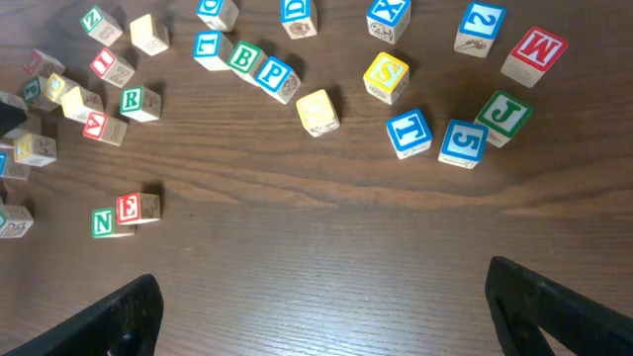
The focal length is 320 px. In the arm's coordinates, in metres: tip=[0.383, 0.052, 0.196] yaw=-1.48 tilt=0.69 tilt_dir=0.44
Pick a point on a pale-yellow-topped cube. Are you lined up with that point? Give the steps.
Pale-yellow-topped cube: pixel (318, 112)
Where the gripper would land if lowered straight down: (376, 263)
Gap right in the image ≈ -0.043 m
Gap up in the image ≈ 0.133 m
Image right, in the arm's axes = (cos(yaw), sin(yaw)) = (cos(-1.48), sin(-1.48)) = (0.091, -0.996)
Image up, in the arm's axes = (-sin(yaw), cos(yaw)) = (0.996, 0.091)
Move = gap right · image right + gap up · image up = -0.043 · (0.091, -0.996) + 0.133 · (0.996, 0.091) = (0.129, 0.055) m
New position = tip + move = (0.383, 0.052) + (0.129, 0.055) = (0.512, 0.107) m
Distance to move = √(0.129² + 0.055²) = 0.140 m
Lined up (within 0.02 m)? 0.140 ≥ 0.02, so no
